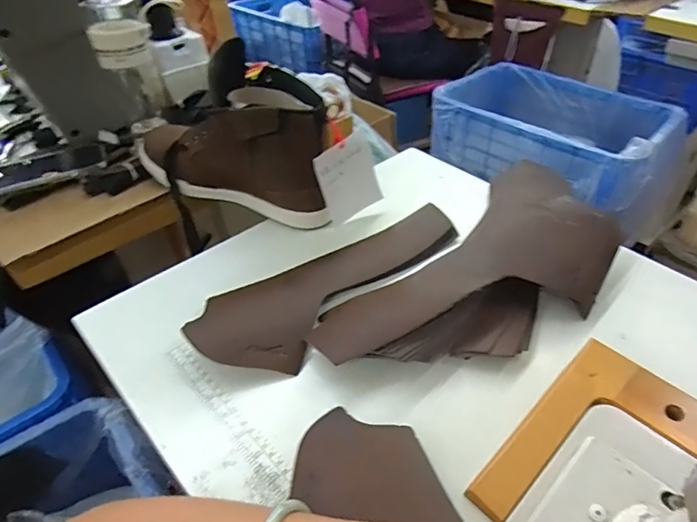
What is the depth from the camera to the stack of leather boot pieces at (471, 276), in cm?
47.0
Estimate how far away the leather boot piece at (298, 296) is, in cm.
50.5
